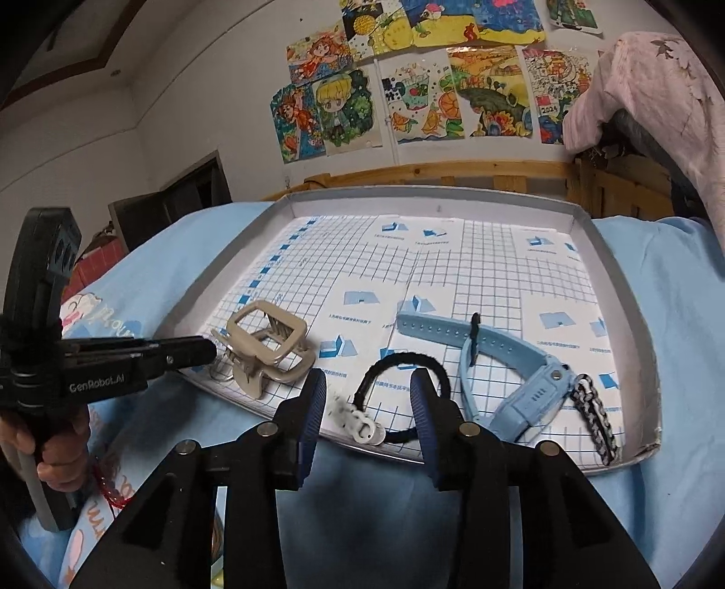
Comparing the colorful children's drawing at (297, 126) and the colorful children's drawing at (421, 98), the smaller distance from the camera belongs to the colorful children's drawing at (421, 98).
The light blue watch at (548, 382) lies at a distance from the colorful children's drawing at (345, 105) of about 117 cm.
